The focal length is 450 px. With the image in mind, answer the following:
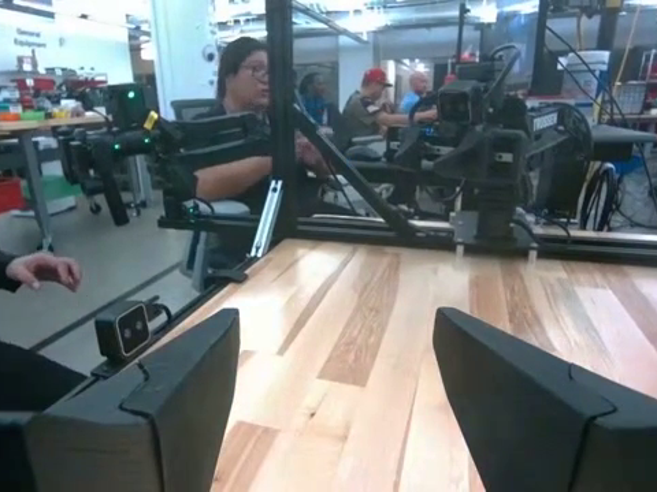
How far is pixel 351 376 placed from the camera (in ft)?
1.381

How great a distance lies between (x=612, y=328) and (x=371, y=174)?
85.0 centimetres

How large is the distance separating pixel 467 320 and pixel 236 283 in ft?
1.821

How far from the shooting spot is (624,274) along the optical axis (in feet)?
2.174

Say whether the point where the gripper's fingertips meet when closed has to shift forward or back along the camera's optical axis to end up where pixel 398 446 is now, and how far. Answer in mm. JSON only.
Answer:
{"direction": "forward", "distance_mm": 227}

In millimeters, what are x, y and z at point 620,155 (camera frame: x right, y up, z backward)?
(767, 240, -1224)

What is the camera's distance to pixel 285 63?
0.734m

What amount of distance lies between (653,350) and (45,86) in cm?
426.9

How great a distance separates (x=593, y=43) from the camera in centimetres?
144.1

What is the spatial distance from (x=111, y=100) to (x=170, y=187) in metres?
0.193

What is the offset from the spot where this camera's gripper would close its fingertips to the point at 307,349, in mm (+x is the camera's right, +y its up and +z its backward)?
(-25, -89, -355)

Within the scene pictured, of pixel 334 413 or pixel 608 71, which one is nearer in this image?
pixel 334 413

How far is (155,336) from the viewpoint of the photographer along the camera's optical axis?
0.476 m

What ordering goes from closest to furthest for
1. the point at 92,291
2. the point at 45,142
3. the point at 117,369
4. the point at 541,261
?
the point at 117,369 → the point at 541,261 → the point at 92,291 → the point at 45,142

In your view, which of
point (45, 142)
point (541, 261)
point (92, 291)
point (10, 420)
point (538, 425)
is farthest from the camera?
point (45, 142)

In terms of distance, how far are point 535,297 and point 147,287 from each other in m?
2.453

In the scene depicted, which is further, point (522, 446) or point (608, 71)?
point (608, 71)

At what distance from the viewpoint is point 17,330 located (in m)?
2.102

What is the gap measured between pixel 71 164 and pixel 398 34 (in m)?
3.884

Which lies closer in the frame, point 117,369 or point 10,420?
point 10,420

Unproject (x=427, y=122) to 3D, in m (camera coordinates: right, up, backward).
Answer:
(0.142, 0.179, -0.656)

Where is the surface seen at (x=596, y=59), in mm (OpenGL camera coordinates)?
(809, 567, -1405)

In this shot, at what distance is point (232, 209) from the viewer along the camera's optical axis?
932 mm

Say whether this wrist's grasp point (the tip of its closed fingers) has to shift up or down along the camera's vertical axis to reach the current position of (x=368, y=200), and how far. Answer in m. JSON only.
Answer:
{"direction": "up", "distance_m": 0.098}

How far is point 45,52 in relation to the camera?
3.868 metres

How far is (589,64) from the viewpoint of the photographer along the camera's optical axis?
1.405 meters

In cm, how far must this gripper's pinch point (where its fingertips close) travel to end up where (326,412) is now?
28.8
